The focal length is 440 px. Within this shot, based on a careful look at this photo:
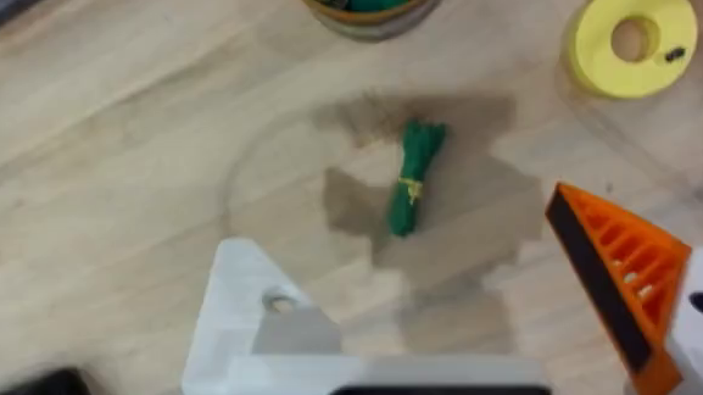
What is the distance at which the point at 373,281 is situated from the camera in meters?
0.409

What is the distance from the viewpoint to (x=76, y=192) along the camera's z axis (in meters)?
0.437

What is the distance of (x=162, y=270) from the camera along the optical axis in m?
0.427

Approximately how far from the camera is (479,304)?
1.315ft

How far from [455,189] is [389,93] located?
106 mm

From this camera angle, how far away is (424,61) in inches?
16.03

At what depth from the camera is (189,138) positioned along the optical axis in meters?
0.427

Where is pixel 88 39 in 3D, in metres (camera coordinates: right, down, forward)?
(-0.263, -0.158, 0.437)

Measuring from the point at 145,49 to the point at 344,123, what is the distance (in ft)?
0.692

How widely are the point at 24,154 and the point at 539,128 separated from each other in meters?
0.501

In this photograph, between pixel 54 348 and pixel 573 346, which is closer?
pixel 573 346

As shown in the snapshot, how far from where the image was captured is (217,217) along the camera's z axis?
0.423 meters

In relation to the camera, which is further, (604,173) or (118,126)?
(118,126)

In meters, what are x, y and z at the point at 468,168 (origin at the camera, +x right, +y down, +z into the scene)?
(0.105, -0.026, 0.403)

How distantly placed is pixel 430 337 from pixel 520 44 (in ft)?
0.895

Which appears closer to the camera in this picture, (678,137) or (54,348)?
(678,137)

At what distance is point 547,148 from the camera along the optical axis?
15.62 inches

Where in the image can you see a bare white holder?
[255,334]
